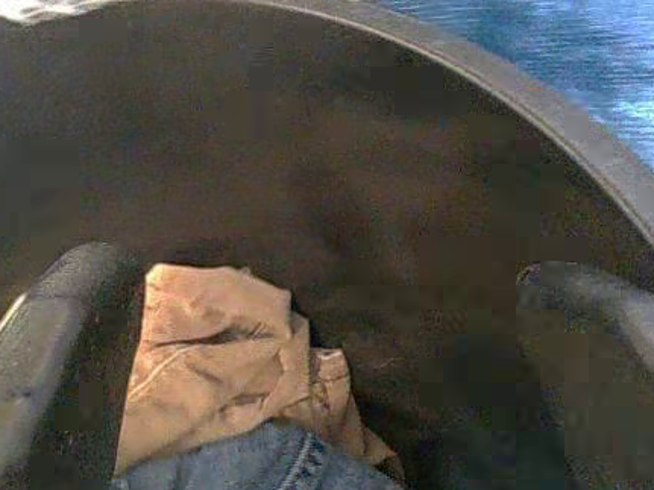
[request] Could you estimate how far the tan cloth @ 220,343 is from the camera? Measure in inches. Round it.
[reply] about 10 inches
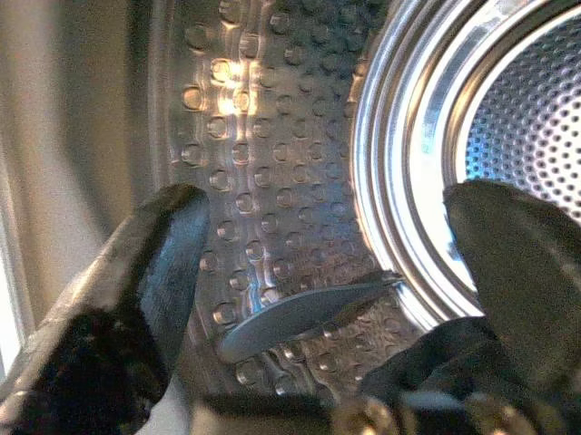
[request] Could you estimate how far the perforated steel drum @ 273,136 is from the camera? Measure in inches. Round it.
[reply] about 17 inches
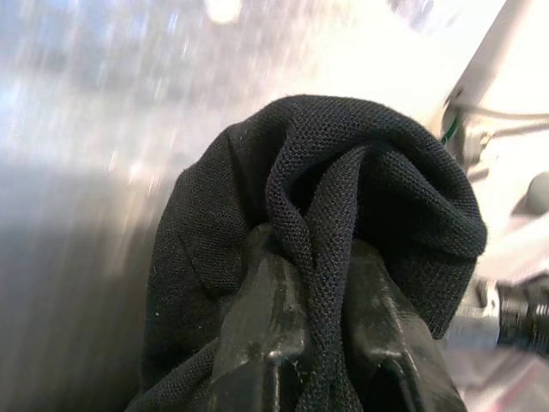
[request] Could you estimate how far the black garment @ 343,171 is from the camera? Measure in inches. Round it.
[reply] about 3 inches
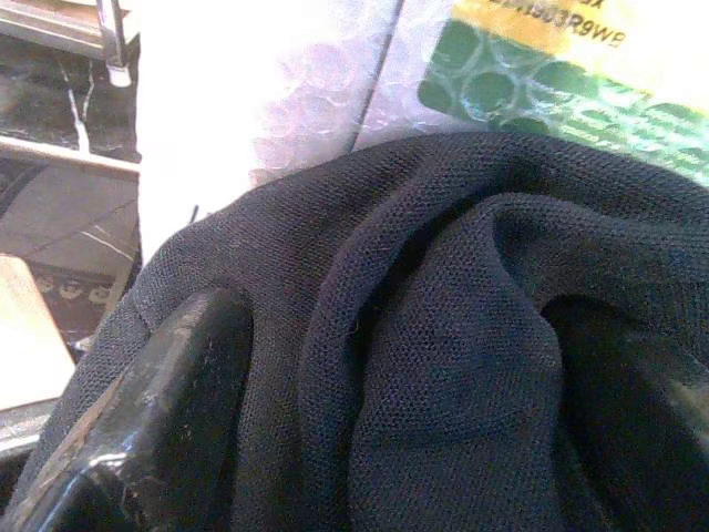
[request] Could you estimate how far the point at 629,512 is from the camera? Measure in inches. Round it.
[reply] about 3 inches
